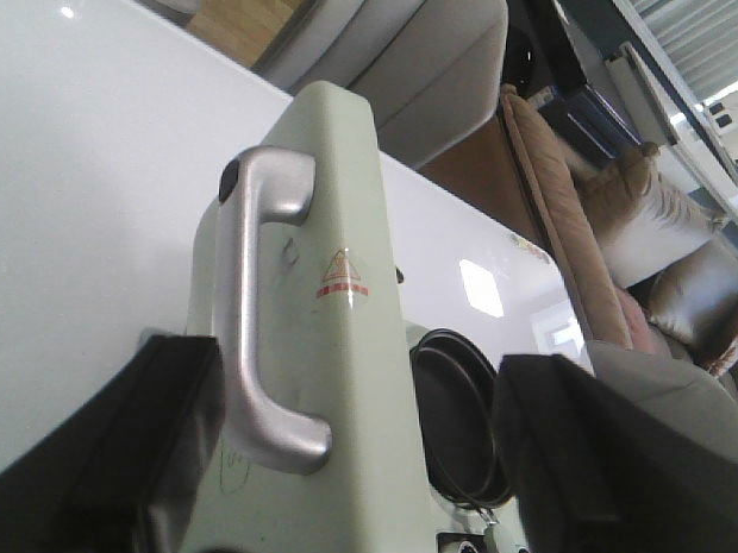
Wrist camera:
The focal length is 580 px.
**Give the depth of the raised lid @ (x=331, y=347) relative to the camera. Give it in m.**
0.223

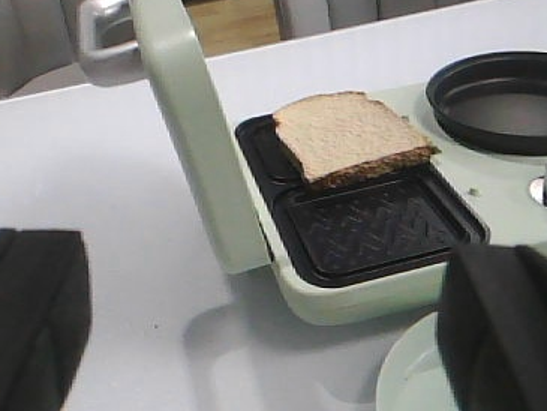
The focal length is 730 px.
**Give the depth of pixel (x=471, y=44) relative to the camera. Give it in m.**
0.913

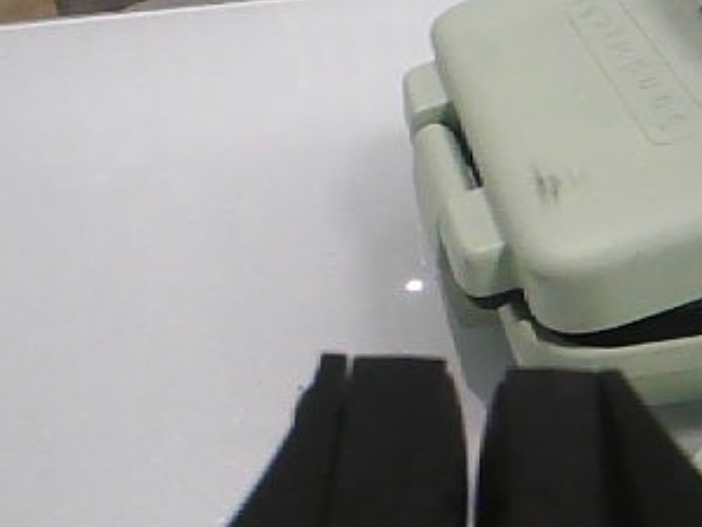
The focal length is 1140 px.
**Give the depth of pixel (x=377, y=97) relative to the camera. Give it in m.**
0.761

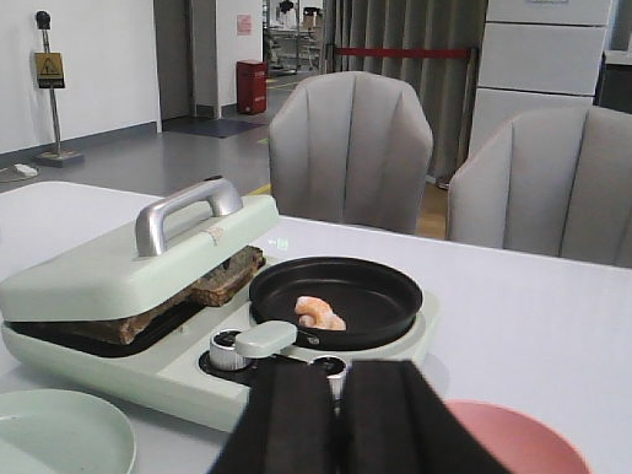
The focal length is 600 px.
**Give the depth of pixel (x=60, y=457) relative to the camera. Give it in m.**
0.451

